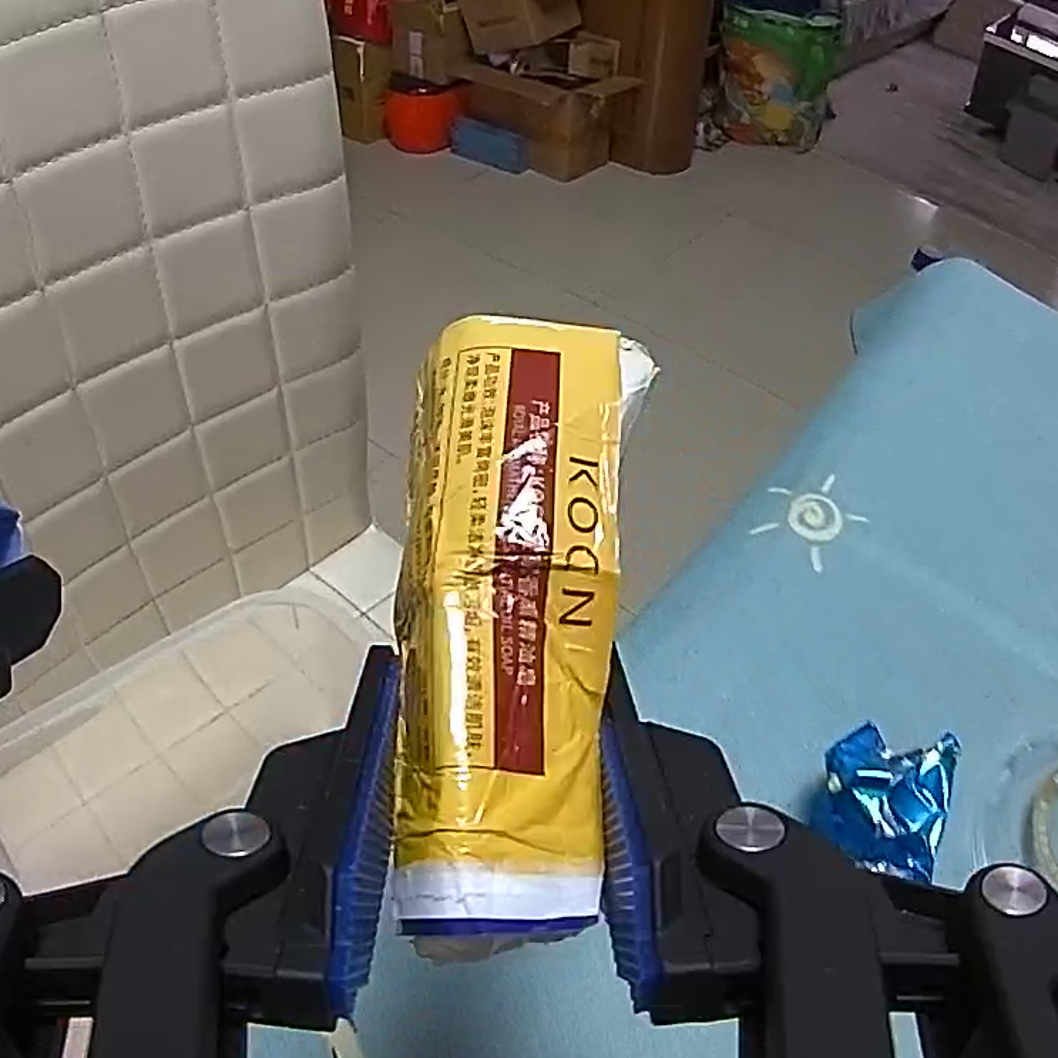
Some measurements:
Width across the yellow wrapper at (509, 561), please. 1 in
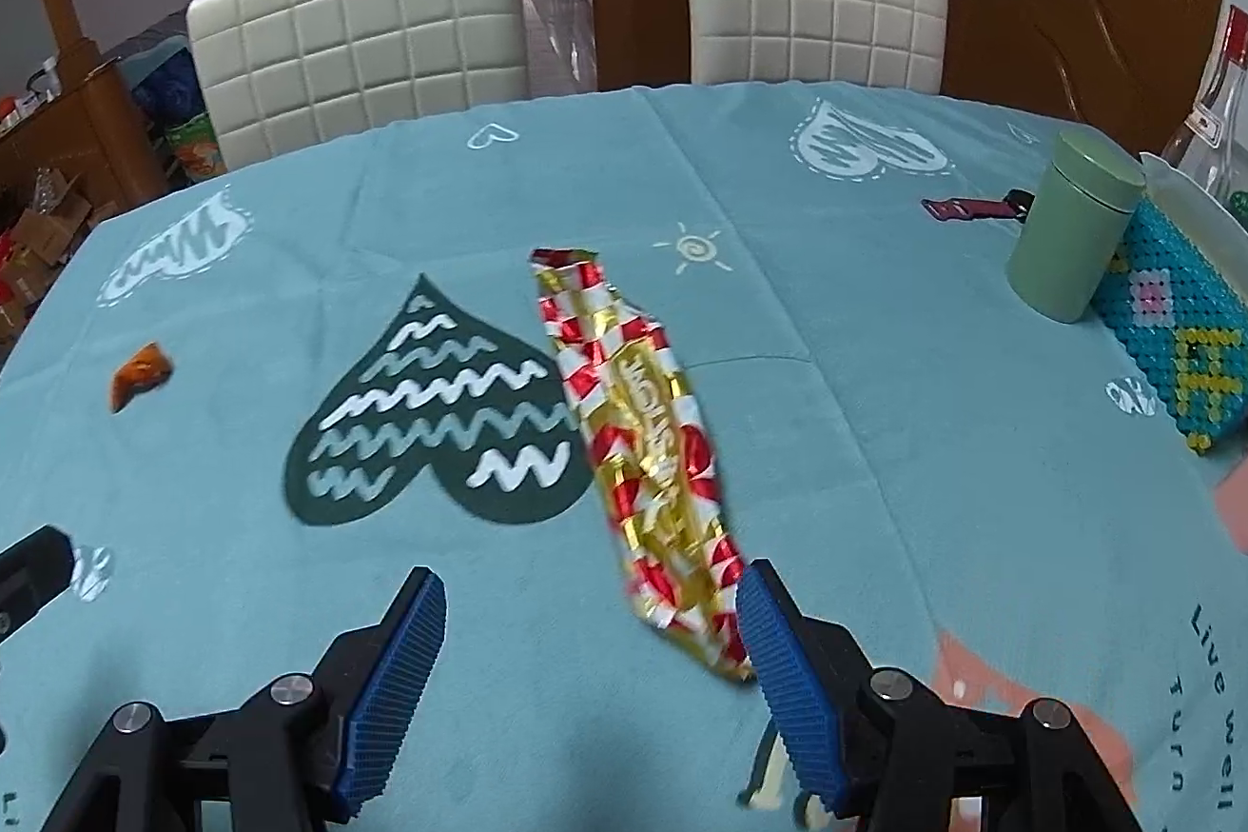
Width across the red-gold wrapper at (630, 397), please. 2 in
